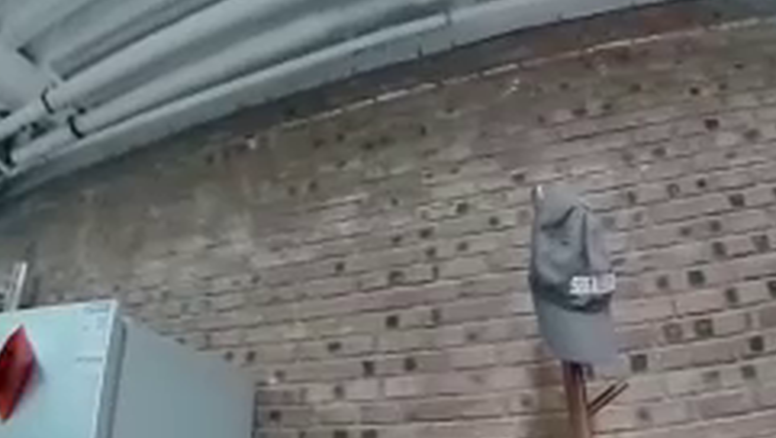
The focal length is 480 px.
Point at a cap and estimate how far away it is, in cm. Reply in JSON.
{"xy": [568, 252], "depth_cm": 68.5}
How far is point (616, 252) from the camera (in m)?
1.10
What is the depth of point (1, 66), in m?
1.95
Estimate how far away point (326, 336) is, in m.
1.32
